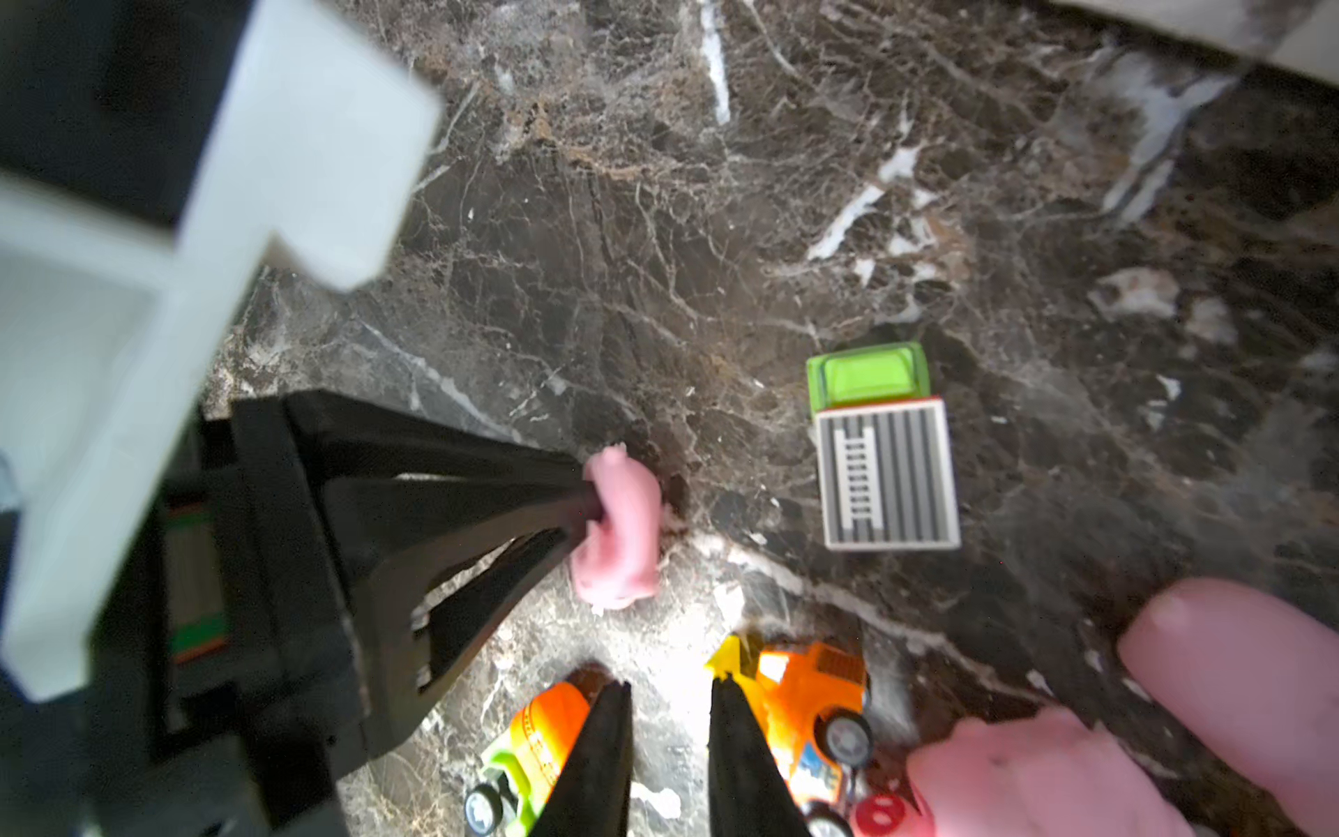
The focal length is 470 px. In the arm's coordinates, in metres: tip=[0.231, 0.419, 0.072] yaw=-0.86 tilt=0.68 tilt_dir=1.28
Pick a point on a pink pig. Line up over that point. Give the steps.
Pink pig: at (616, 573)
Where the gripper would land: (737, 620)
Offset right in the picture: about -0.031 m
Offset up in the picture: about 0.015 m
Picture right, in the arm's axes = (cos(yaw), sin(yaw)) = (cos(-0.86), sin(-0.86)) = (0.652, -0.758)
Picture up, in the arm's axes = (-sin(yaw), cos(yaw)) = (0.758, 0.652)
Move = offset right * picture right + offset up * picture up = -0.031 * (0.652, -0.758) + 0.015 * (0.758, 0.652) = (-0.009, 0.033) m
Goal = tip + move = (0.231, 0.419) + (-0.009, 0.033) = (0.222, 0.452) m
Distance to move = sqrt((-0.009)^2 + 0.033^2) = 0.034 m
Lined up to begin with (within 0.02 m)? 0.034 >= 0.02, so no
